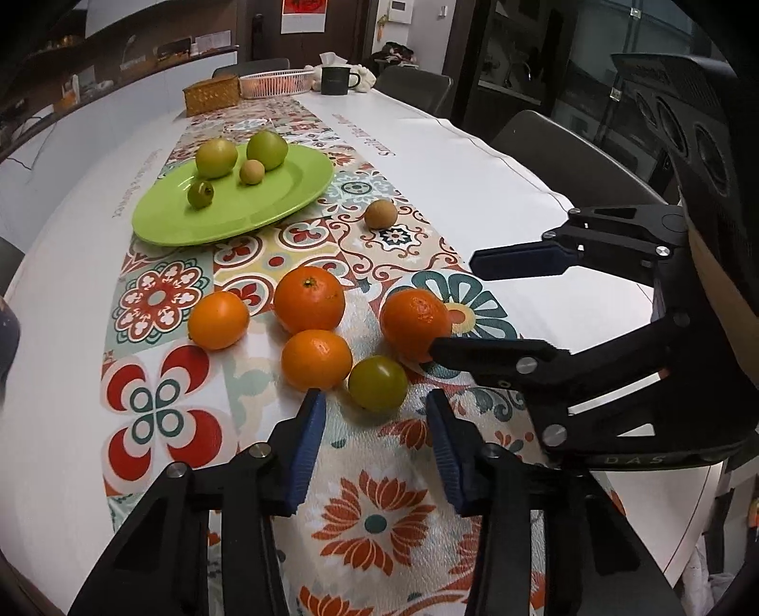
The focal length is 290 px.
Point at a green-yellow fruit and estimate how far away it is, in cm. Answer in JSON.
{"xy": [378, 383], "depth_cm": 13.4}
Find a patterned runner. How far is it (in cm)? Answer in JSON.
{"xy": [157, 299], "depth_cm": 17.4}
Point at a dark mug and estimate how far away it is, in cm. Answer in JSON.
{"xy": [335, 79], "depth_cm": 63.0}
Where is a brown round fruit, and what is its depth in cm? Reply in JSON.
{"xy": [381, 214], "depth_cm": 22.7}
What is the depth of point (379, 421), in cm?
14.5
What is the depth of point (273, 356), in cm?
16.0
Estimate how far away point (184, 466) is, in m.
0.064
